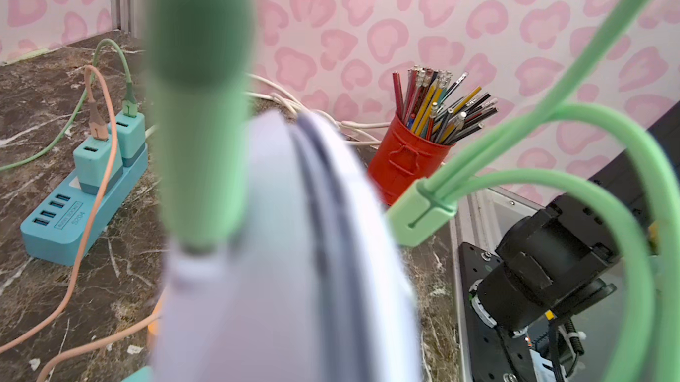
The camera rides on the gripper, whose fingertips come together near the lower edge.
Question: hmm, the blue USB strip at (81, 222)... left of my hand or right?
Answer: left

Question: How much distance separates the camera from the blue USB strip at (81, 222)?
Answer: 31.2 cm

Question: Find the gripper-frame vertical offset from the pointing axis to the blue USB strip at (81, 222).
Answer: 8.4 cm down

